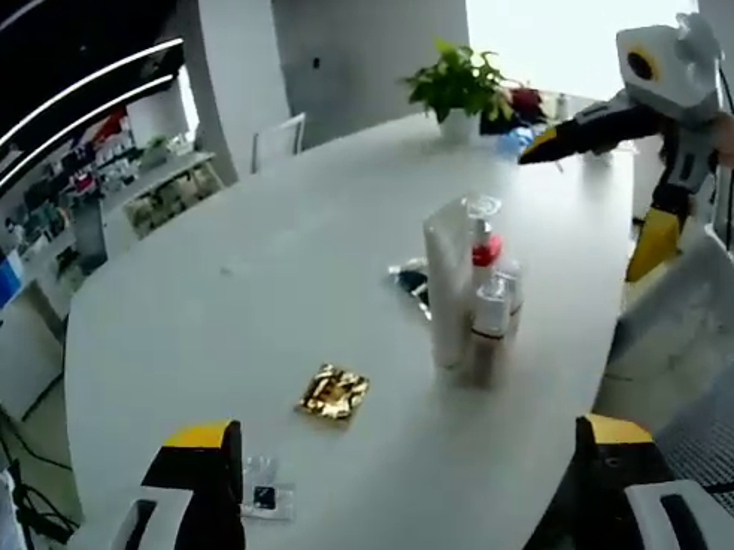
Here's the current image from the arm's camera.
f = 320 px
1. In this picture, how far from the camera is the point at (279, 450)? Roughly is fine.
11 inches
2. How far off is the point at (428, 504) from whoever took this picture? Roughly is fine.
8 inches
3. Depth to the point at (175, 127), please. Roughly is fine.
174 inches
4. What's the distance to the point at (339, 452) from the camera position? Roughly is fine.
10 inches
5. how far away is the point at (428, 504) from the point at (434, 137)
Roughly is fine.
45 inches
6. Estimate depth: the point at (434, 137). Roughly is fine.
43 inches
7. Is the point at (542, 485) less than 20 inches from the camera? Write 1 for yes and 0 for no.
1
